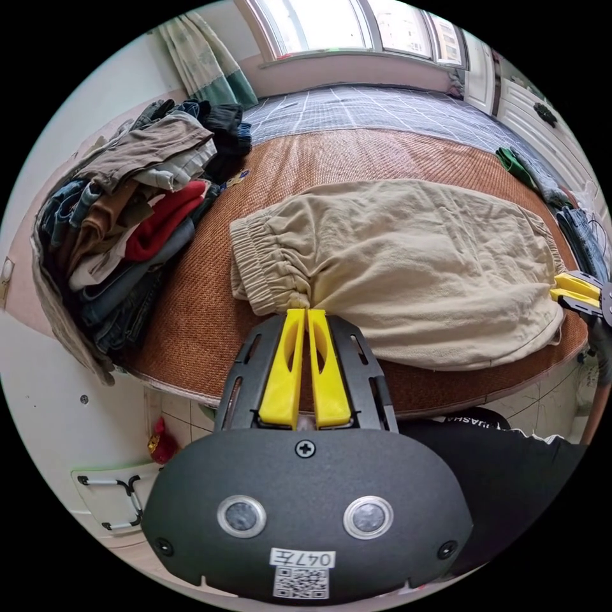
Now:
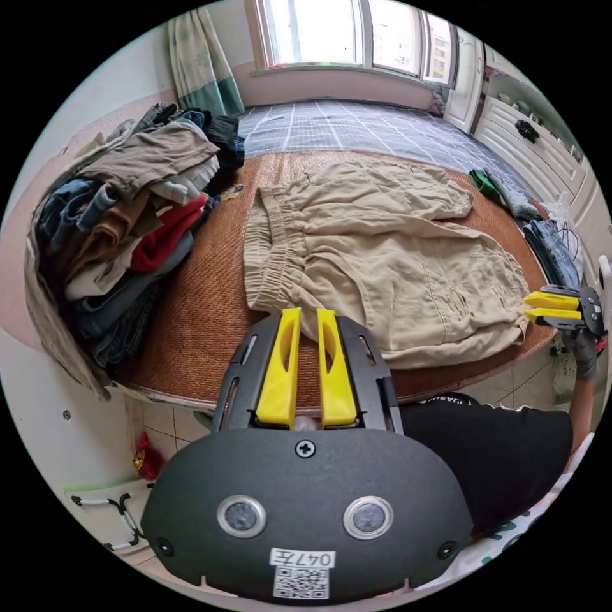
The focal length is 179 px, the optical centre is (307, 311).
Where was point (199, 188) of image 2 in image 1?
[190, 173]
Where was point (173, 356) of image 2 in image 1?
[169, 344]
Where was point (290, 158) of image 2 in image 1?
[299, 139]
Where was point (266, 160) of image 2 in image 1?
[274, 143]
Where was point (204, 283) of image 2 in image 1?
[201, 270]
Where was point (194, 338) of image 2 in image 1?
[188, 327]
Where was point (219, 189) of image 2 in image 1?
[227, 176]
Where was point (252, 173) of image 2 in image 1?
[258, 158]
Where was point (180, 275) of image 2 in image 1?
[180, 263]
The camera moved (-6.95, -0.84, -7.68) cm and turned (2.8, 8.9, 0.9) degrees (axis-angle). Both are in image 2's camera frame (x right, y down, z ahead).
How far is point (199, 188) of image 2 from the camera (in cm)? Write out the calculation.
Same point in image 1: (190, 173)
Lens distortion: too large to triangulate
Depth by eye: about 38.5 cm
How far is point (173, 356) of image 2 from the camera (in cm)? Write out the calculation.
Same point in image 1: (169, 344)
Lens distortion: too large to triangulate
Depth by eye: about 42.8 cm
